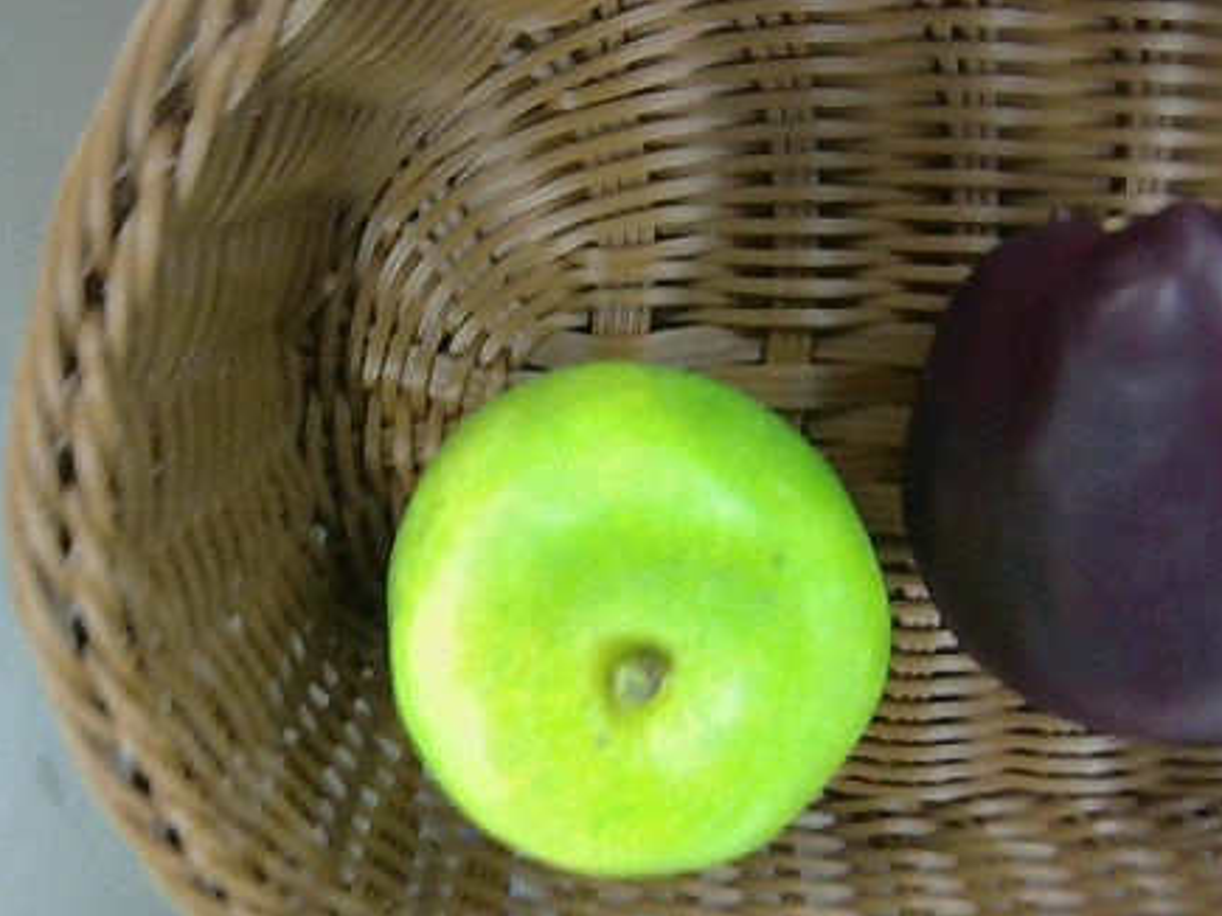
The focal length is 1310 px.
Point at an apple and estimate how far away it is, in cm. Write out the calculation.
Position in the image: (639, 616)
Edges: (639, 366), (639, 875)
Apparent size = 875 - 366 = 509 px
Physical size: about 7.9 cm
Distance from the camera = focal length * physical size / apparent size = 1310 * 7.9 / 509 = 20.3 cm
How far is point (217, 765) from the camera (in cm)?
21.7
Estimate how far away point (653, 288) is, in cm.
24.3
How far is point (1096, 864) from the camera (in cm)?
27.5
